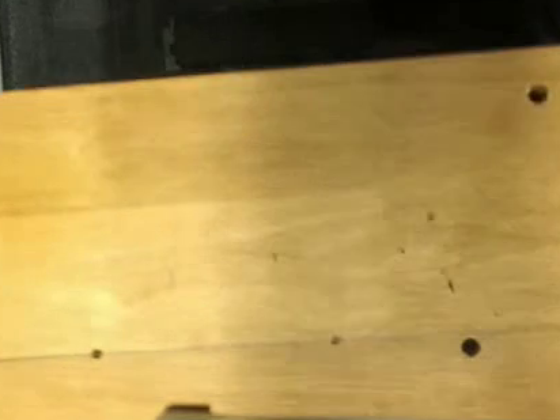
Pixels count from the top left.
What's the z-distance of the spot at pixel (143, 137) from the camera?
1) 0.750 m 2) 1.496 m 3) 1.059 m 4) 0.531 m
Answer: 4)
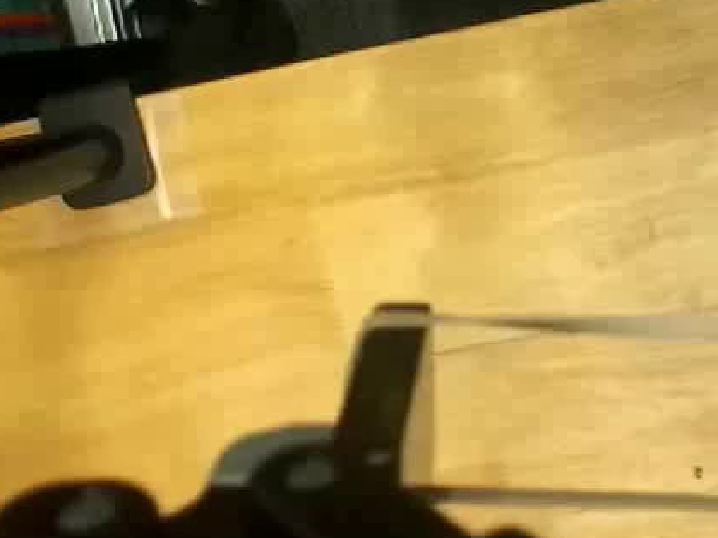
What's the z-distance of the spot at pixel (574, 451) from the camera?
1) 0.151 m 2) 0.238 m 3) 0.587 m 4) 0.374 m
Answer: 3)
